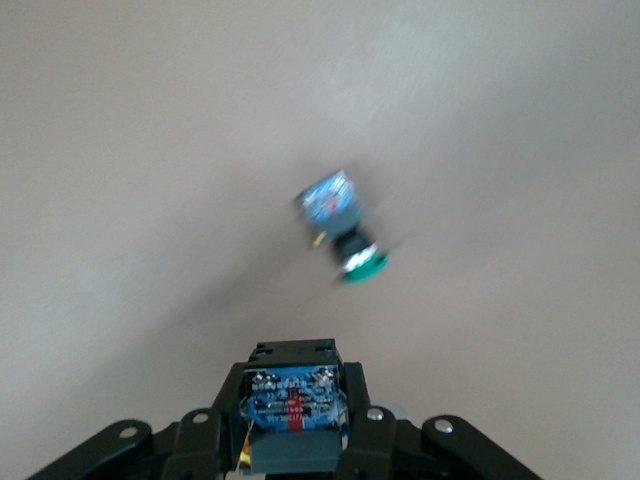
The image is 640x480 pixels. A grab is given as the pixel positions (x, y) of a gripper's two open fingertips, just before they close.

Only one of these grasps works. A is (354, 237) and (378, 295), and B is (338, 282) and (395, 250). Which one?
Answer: B

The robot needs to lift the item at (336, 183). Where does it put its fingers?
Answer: [[307, 247], [375, 209]]

